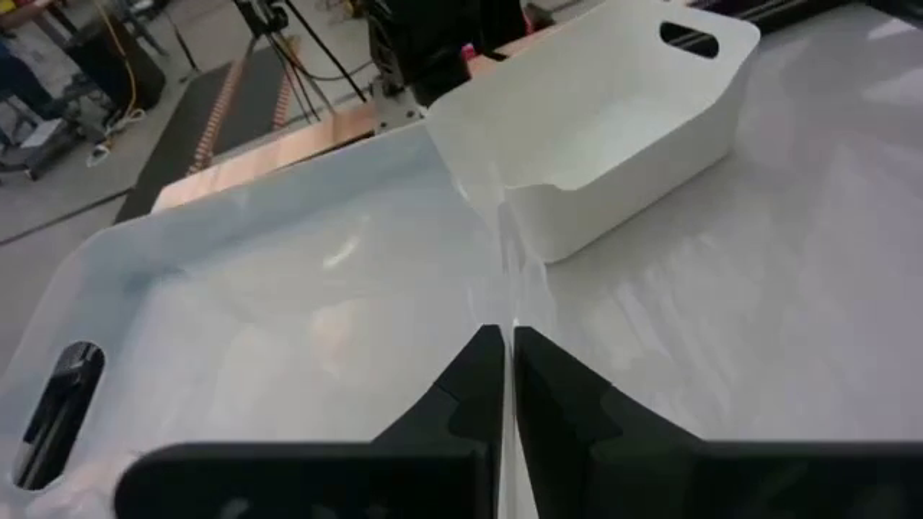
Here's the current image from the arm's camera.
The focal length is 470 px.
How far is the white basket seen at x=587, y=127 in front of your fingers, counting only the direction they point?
0.319 meters
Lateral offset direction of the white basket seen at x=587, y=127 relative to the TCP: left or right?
Right
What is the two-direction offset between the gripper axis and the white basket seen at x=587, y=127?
0.093 meters to the right / 0.029 meters up
